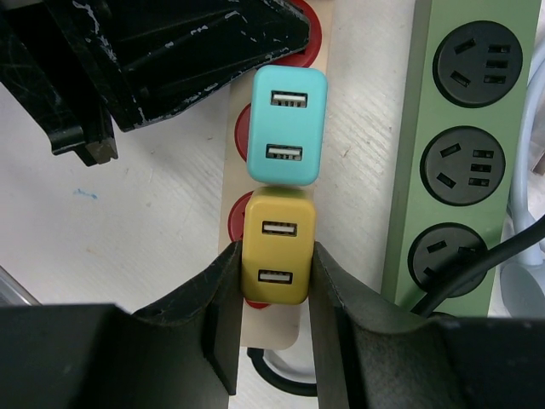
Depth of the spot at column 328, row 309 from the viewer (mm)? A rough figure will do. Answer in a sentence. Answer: The depth at the spot at column 328, row 309 is 82 millimetres.
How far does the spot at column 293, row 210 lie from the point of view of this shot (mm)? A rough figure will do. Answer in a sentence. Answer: Measured from the camera, the spot at column 293, row 210 is 121 millimetres away.
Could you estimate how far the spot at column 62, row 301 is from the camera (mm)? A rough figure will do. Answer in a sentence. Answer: The range from the camera to the spot at column 62, row 301 is 221 millimetres.
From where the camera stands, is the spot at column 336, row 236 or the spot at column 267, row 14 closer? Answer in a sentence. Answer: Of the two, the spot at column 336, row 236 and the spot at column 267, row 14, the one nearest the camera is the spot at column 267, row 14.
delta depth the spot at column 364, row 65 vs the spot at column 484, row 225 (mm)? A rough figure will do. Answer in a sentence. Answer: The extra depth of the spot at column 364, row 65 over the spot at column 484, row 225 is 24 millimetres.
